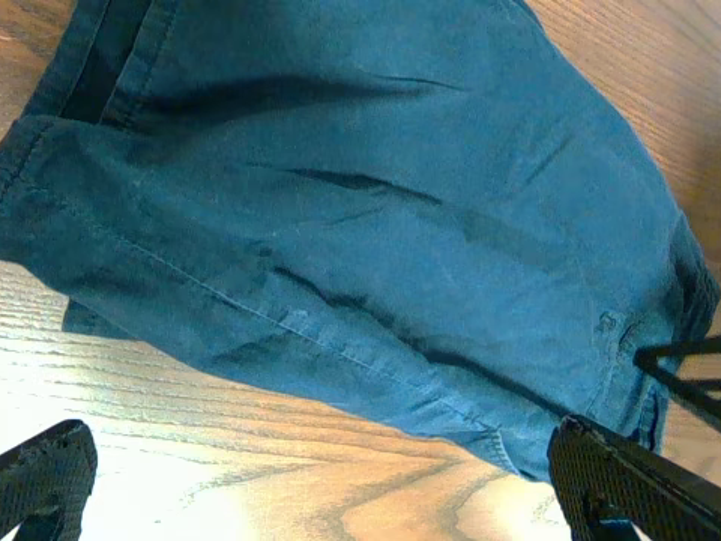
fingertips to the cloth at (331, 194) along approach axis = 7.4 in.
